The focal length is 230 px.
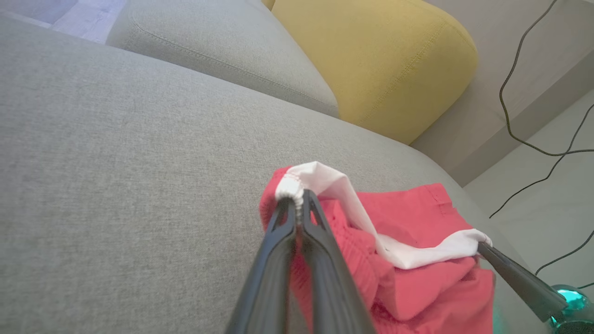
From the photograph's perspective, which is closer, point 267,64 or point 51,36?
point 51,36

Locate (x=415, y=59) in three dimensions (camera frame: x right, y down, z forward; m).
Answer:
(0.313, -0.263, 0.582)

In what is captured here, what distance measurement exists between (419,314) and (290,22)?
1.21 meters

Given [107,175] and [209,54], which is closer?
[107,175]

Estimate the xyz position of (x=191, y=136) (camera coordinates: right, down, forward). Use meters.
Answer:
(-0.090, -0.021, 0.198)

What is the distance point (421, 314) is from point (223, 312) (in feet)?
0.42

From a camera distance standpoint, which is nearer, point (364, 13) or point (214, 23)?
point (214, 23)

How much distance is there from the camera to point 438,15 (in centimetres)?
56.4

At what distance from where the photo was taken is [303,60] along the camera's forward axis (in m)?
0.77

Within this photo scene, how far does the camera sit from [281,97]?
0.59m

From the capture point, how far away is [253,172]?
0.668 ft

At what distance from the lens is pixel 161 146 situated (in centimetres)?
17.4

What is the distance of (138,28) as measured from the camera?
408 mm

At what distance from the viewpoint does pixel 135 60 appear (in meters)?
0.24

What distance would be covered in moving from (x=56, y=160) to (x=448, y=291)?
0.28m

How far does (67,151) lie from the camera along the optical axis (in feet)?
0.44

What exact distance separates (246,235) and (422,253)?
145 millimetres
